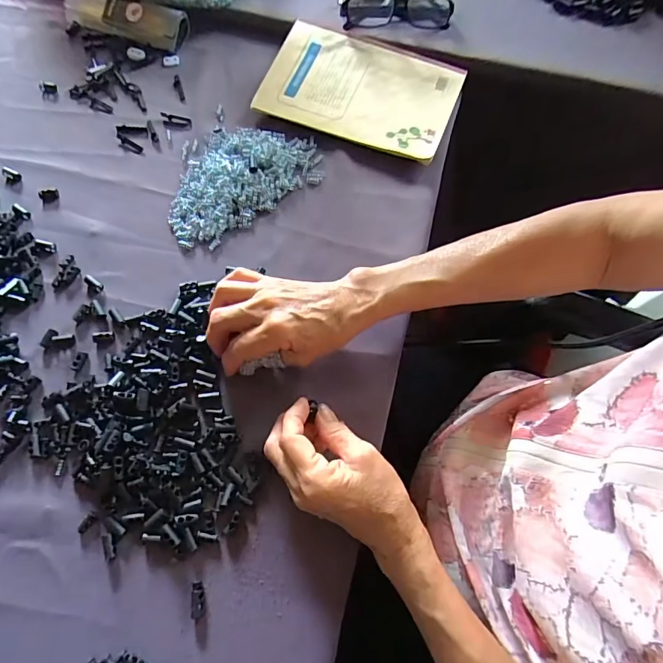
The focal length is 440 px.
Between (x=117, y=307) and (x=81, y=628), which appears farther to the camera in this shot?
(x=117, y=307)

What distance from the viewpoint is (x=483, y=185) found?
595mm

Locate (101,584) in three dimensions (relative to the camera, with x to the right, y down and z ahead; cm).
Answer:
(-17.6, 19.3, 31.2)

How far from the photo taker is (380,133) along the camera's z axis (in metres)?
0.495

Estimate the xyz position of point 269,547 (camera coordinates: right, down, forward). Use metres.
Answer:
(-0.050, 0.169, 0.334)

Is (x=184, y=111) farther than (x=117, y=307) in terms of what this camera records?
Yes

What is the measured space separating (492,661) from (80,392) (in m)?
0.361

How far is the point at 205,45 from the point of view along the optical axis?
0.544 m

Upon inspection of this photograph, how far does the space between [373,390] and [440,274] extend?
112 millimetres

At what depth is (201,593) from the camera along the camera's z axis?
31.1 centimetres

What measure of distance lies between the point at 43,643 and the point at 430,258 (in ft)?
1.369

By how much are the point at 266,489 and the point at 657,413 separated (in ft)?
0.852

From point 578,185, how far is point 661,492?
0.456 metres

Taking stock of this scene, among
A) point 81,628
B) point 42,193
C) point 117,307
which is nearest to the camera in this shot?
point 81,628

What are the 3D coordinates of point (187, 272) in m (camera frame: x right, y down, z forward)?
(-0.141, -0.056, 0.418)

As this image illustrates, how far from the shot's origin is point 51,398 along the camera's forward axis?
1.168ft

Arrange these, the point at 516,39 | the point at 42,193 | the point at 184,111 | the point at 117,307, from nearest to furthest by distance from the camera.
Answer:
1. the point at 117,307
2. the point at 42,193
3. the point at 184,111
4. the point at 516,39

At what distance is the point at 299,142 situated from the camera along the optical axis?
48.8 centimetres

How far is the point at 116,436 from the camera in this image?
335mm

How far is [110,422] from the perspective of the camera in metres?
0.345

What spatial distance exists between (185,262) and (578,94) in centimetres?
48.6

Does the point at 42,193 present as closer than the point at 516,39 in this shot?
Yes

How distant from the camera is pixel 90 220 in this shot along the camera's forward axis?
0.438m
